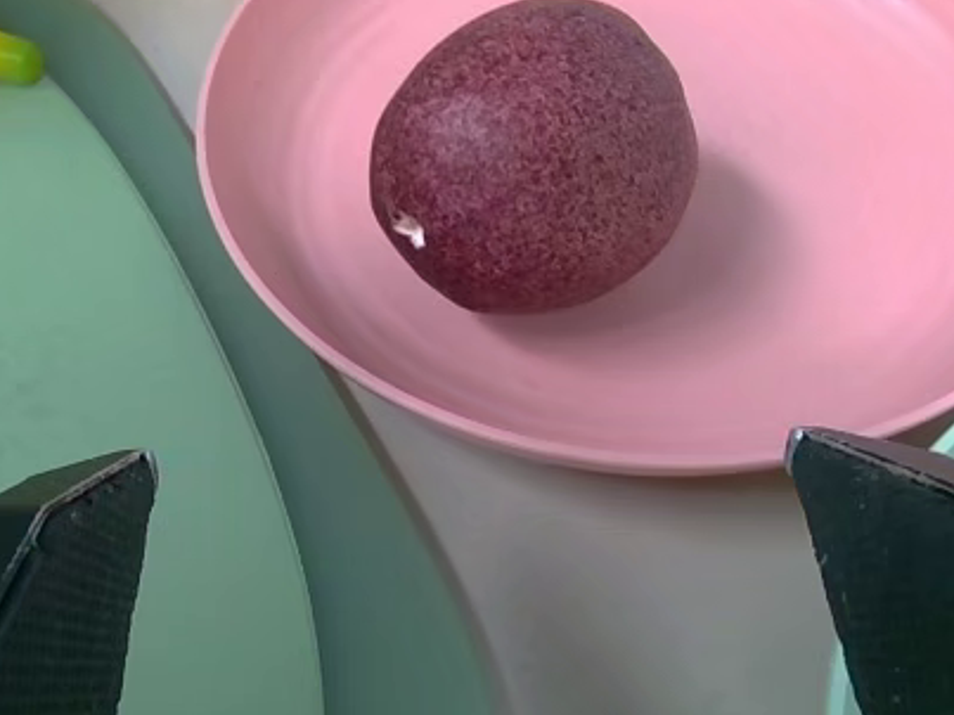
(1) How wide is the fruit at pixel <533, 159> where the fingers would close on it? (Unit: mm) No need to be exact. Digits only.
Solution: 61
